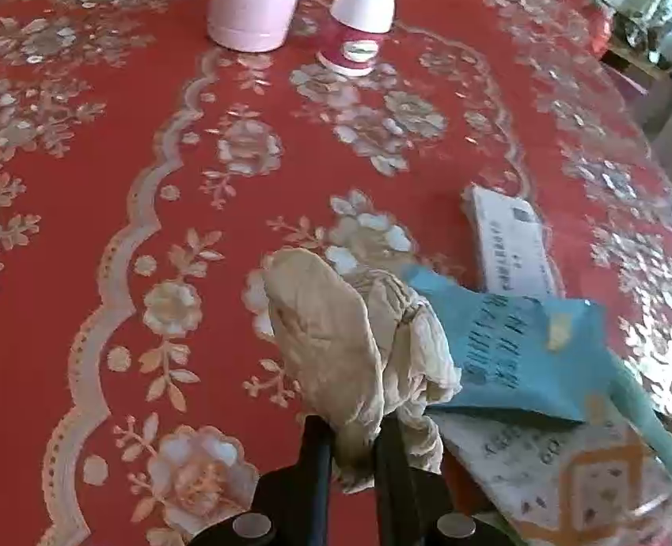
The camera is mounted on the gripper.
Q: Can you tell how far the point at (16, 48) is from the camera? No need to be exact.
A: 31cm
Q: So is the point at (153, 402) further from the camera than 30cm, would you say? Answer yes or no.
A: No
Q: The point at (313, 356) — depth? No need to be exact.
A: 12cm
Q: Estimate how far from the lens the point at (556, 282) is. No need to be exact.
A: 32cm
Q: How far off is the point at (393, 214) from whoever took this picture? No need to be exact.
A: 30cm
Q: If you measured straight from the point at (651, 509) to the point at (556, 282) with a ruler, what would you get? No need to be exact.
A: 18cm
